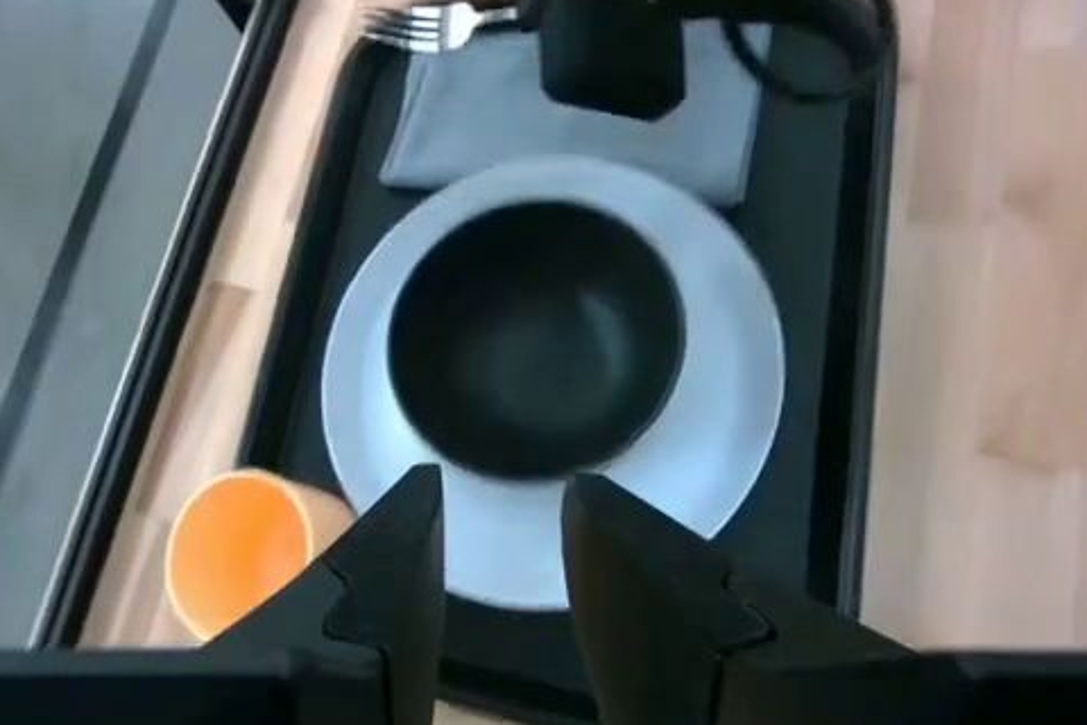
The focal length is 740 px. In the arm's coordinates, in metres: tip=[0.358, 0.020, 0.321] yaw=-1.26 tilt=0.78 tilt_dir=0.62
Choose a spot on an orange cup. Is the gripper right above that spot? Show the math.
Orange cup: at (257, 524)
Spot straight below the gripper: (625, 616)
Error right in the picture: about -0.198 m
Error up in the picture: about 0.050 m
Picture right, in the arm's axes = (cos(yaw), sin(yaw)) = (cos(-1.26), sin(-1.26)) = (0.306, -0.952)
Picture up, in the arm's axes = (-sin(yaw), cos(yaw)) = (0.952, 0.306)
Move = error right * picture right + error up * picture up = -0.198 * (0.306, -0.952) + 0.050 * (0.952, 0.306) = (-0.013, 0.204) m
New position = tip + move = (0.358, 0.020) + (-0.013, 0.204) = (0.345, 0.224) m
Length of the move = sqrt((-0.013)^2 + 0.204^2) = 0.204 m
Lined up (within 0.02 m)? 0.204 >= 0.02, so no
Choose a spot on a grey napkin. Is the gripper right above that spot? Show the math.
Grey napkin: at (483, 121)
Spot straight below the gripper: (625, 616)
Error right in the picture: about -0.063 m
Error up in the picture: about 0.317 m
Picture right, in the arm's axes = (cos(yaw), sin(yaw)) = (cos(-1.26), sin(-1.26)) = (0.306, -0.952)
Picture up, in the arm's axes = (-sin(yaw), cos(yaw)) = (0.952, 0.306)
Move = error right * picture right + error up * picture up = -0.063 * (0.306, -0.952) + 0.317 * (0.952, 0.306) = (0.283, 0.157) m
New position = tip + move = (0.358, 0.020) + (0.283, 0.157) = (0.641, 0.177) m
Length of the move = sqrt(0.283^2 + 0.157^2) = 0.324 m
Lined up (within 0.02 m)? 0.324 >= 0.02, so no
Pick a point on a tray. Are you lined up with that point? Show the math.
Tray: at (809, 216)
Spot straight below the gripper: (625, 616)
Error right in the picture: about 0.123 m
Error up in the picture: about 0.214 m
Picture right, in the arm's axes = (cos(yaw), sin(yaw)) = (cos(-1.26), sin(-1.26)) = (0.306, -0.952)
Picture up, in the arm's axes = (-sin(yaw), cos(yaw)) = (0.952, 0.306)
Move = error right * picture right + error up * picture up = 0.123 * (0.306, -0.952) + 0.214 * (0.952, 0.306) = (0.241, -0.052) m
New position = tip + move = (0.358, 0.020) + (0.241, -0.052) = (0.599, -0.032) m
Length of the move = sqrt(0.241^2 + (-0.052)^2) = 0.247 m
Lined up (within 0.02 m)? 0.247 >= 0.02, so no
